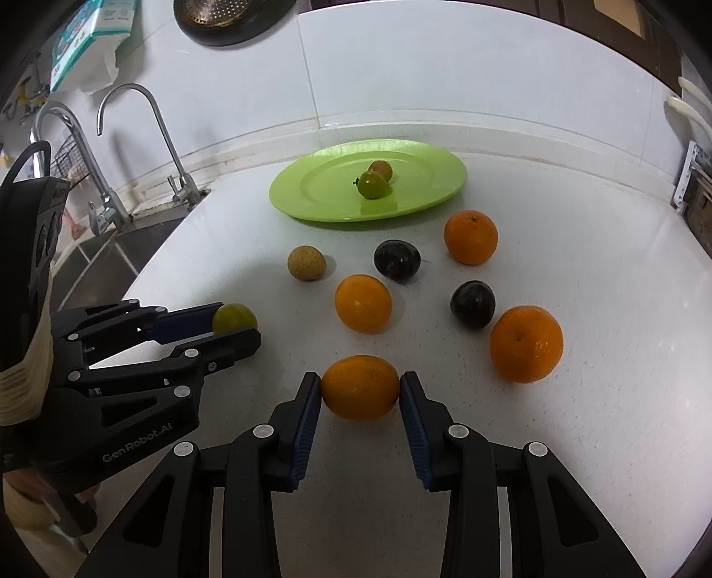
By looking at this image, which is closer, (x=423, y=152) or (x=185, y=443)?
(x=185, y=443)

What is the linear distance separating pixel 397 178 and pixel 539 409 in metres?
0.261

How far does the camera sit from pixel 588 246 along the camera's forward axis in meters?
0.189

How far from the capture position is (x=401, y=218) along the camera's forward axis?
0.237 m

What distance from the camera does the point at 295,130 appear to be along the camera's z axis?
0.361 meters

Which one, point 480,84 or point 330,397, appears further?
point 480,84

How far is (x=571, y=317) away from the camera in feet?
0.484

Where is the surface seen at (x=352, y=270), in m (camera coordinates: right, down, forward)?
(-0.005, -0.025, 0.200)

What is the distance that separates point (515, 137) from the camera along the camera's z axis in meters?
0.298

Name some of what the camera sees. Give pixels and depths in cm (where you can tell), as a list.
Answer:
- sink [103, 258]
- smaller yellow-orange citrus [363, 303]: 14.8 cm
- orange citrus fruit [359, 388]: 10.5 cm

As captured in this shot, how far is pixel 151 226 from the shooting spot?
0.391m

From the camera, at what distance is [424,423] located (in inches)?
3.10

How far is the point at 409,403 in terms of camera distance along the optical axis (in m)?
0.093

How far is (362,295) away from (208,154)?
467mm

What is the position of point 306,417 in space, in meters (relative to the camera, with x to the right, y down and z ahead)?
(-0.018, 0.038, 0.086)

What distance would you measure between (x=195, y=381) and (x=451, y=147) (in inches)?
16.19

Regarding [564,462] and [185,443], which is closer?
[185,443]

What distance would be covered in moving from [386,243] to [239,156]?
15.02 inches
